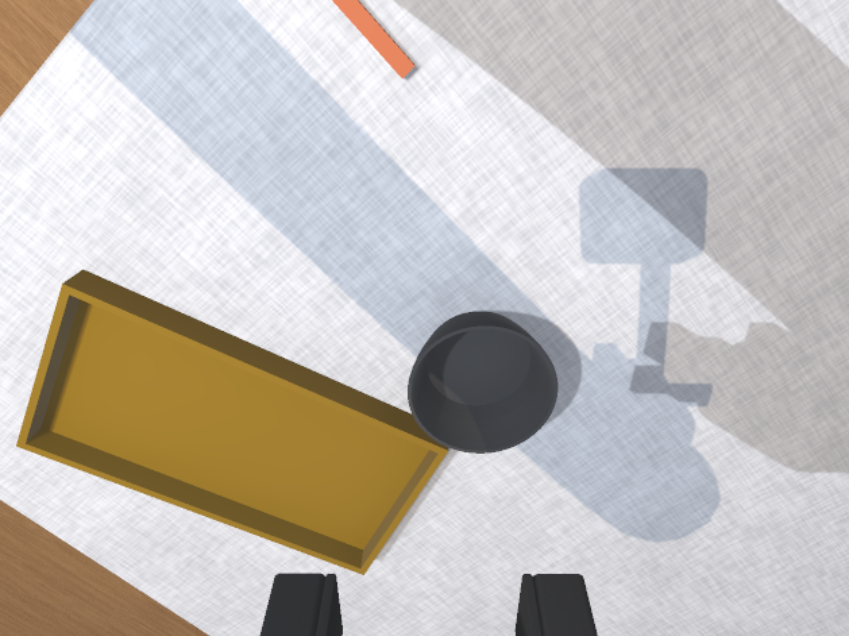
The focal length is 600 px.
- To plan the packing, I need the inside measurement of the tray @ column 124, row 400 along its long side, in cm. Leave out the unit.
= 23.5
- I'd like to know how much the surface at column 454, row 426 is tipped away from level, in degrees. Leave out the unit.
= 77
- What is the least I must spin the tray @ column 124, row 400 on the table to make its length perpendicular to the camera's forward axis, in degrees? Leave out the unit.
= 28
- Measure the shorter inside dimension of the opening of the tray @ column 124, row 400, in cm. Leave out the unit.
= 11.7
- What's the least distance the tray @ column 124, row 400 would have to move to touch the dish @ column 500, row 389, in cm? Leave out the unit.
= 1.5
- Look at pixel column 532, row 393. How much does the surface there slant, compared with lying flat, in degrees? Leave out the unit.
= 75
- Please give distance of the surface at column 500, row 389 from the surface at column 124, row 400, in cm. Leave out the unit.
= 24.2
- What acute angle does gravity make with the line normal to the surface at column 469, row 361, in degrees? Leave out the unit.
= 0
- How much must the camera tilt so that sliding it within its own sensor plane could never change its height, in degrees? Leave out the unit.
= 26
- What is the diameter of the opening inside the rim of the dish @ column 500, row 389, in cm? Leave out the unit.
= 8.3
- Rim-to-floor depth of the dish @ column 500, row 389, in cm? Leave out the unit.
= 3.6
